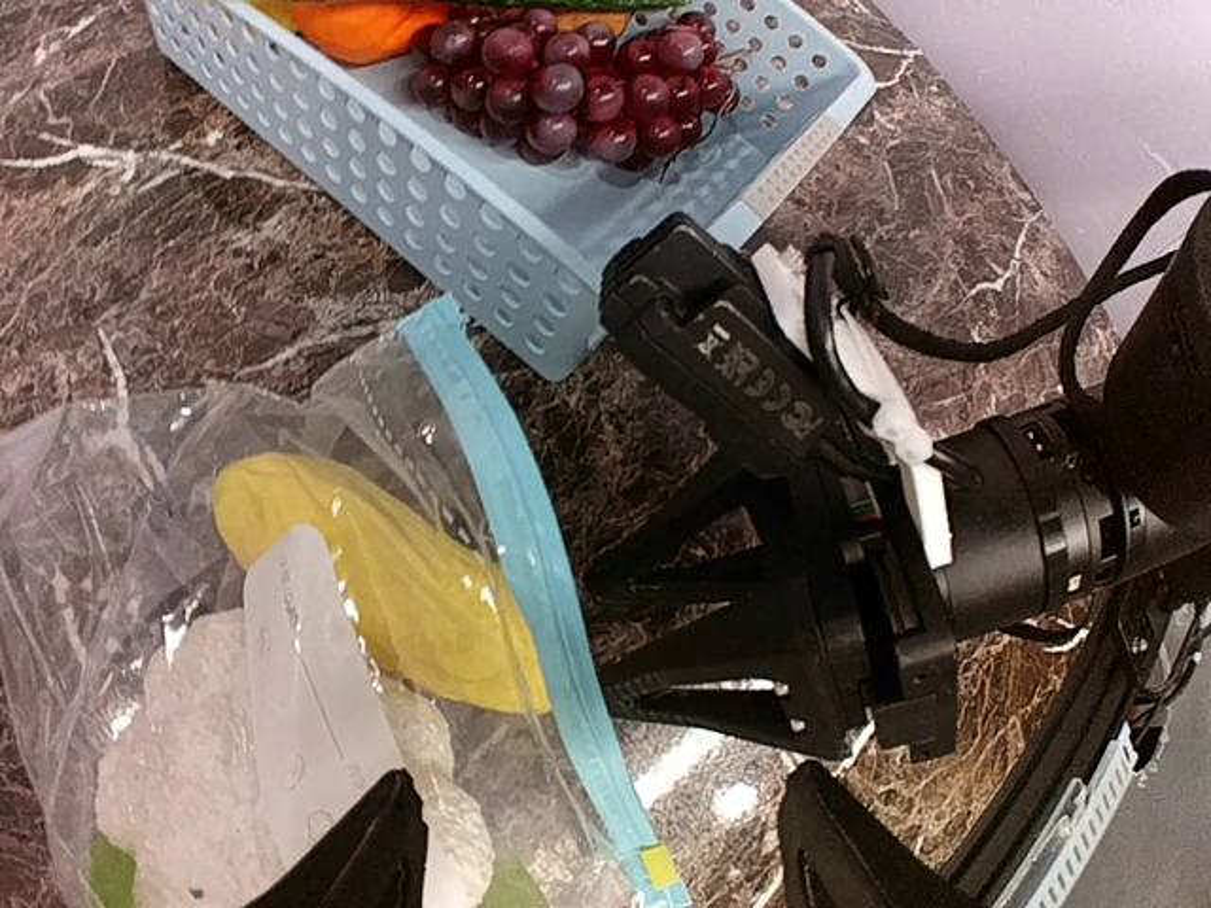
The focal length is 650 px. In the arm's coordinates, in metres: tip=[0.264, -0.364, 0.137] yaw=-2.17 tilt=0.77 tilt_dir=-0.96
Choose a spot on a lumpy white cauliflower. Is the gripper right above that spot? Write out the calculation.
Lumpy white cauliflower: at (178, 789)
Spot straight below the gripper: (480, 719)
Error right in the picture ≈ -0.086 m
Error up in the picture ≈ -0.016 m
Picture right, in the arm's axes = (cos(yaw), sin(yaw)) = (cos(-2.17), sin(-2.17)) = (-0.564, -0.826)
Picture up, in the arm's axes = (-sin(yaw), cos(yaw)) = (0.826, -0.564)
Move = error right × picture right + error up × picture up = -0.086 × (-0.564, -0.826) + (-0.016) × (0.826, -0.564) = (0.035, 0.080) m
Goal = tip + move = (0.264, -0.364) + (0.035, 0.080) = (0.299, -0.284) m
Distance to move = √(0.035² + 0.080²) = 0.087 m
Lined up (within 0.02 m)? 0.087 ≥ 0.02, so no
